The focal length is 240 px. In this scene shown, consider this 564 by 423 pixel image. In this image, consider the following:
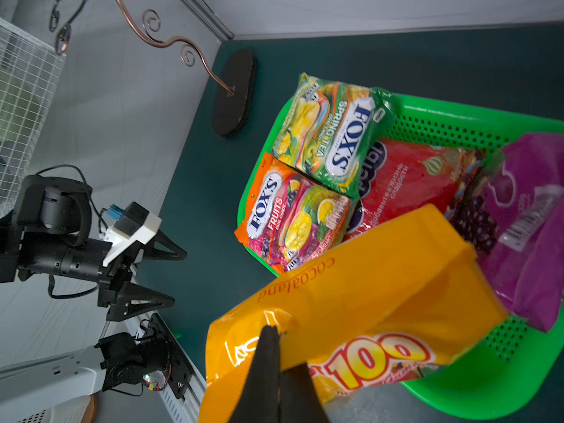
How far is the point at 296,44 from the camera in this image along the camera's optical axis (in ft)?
1.771

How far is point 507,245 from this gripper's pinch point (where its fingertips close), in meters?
0.178

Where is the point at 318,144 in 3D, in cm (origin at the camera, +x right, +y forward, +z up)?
(4.7, 30.9, 8.1)

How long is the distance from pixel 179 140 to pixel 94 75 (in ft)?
0.801

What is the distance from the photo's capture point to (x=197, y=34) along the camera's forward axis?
657mm

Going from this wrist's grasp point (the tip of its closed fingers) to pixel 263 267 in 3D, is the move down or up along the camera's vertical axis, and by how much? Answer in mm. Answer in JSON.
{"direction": "down", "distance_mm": 54}

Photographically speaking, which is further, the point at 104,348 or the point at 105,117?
the point at 105,117

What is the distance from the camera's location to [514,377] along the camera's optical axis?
0.680 ft

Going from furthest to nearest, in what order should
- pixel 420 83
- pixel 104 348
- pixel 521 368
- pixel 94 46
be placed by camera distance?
pixel 94 46
pixel 104 348
pixel 420 83
pixel 521 368

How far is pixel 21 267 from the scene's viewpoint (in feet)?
0.977

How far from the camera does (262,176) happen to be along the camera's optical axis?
1.192 feet

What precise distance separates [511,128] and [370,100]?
135 mm

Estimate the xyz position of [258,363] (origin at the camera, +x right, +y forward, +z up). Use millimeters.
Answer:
(-7, 74, -44)

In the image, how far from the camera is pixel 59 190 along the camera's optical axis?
0.949 feet

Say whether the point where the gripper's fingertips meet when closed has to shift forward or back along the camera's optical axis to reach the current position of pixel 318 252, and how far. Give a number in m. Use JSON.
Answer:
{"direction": "forward", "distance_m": 0.202}

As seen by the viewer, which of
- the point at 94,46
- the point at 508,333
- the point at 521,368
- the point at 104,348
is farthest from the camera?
the point at 94,46

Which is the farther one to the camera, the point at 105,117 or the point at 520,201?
the point at 105,117

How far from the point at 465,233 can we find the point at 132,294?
411mm

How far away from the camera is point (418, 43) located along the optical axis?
1.305 ft

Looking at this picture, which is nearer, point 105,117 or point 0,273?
point 0,273

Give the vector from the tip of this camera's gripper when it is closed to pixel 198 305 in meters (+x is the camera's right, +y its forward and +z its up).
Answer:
(-0.189, 0.446, -0.152)

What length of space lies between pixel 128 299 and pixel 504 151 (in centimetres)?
45.1

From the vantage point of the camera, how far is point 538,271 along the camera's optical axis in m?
0.157

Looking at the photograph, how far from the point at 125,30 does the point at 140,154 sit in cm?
27.9

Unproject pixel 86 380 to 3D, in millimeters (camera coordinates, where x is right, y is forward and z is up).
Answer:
(-335, 395, -270)

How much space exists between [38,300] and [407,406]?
867mm

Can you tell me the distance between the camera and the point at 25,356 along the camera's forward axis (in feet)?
2.090
